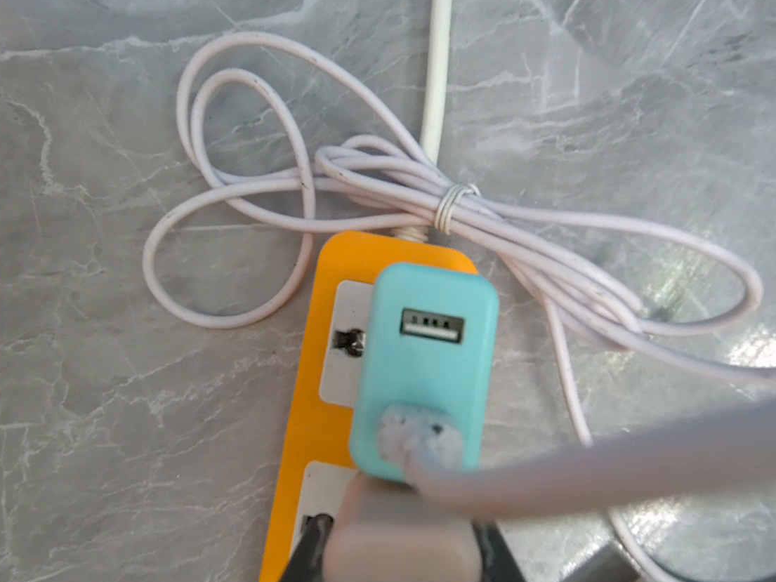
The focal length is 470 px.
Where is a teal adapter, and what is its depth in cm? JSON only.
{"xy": [433, 307], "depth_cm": 9.4}
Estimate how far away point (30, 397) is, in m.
0.178
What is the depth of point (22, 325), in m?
0.181
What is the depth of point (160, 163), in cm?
18.4
